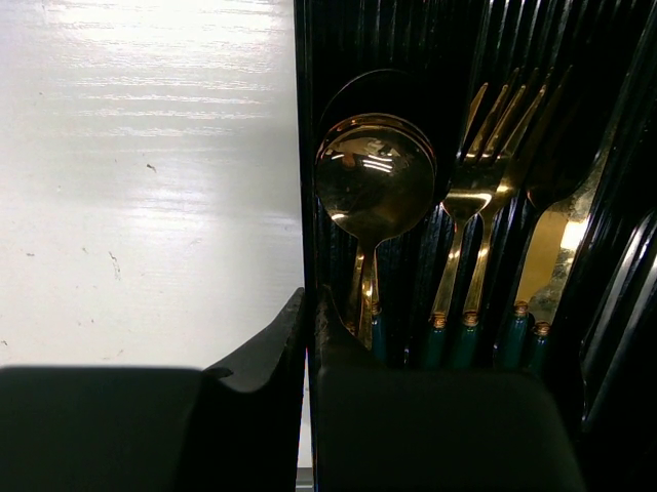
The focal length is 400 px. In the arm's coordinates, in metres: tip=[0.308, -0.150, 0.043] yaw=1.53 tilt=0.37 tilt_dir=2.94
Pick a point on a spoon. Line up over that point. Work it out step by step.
Spoon: pixel (375, 171)
Spot straight below the gripper: (311, 261)
Offset right in the image ≈ 0.022 m
Offset up in the image ≈ 0.043 m
Image right, in the arm's axes = (cos(yaw), sin(yaw)) = (cos(1.53), sin(1.53)) = (0.041, 0.999)
Image up, in the arm's axes = (-sin(yaw), cos(yaw)) = (-0.999, 0.041)
Move = offset right × image right + offset up × image up = 0.022 × (0.041, 0.999) + 0.043 × (-0.999, 0.041) = (-0.042, 0.024) m
Goal = tip + move = (0.308, -0.150) + (-0.042, 0.024) = (0.266, -0.126) m
Distance to move = √((-0.042)² + 0.024²) = 0.048 m
Lined up before the move (within 0.02 m)? 0.048 ≥ 0.02, so no
